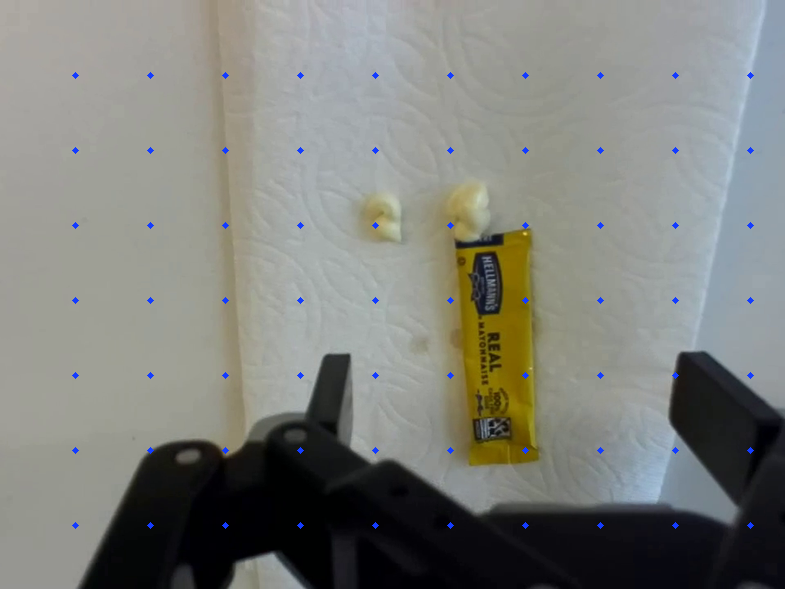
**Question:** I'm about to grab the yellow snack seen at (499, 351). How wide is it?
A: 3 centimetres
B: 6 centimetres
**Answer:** A

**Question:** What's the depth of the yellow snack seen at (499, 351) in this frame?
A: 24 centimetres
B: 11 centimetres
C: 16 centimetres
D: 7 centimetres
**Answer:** A

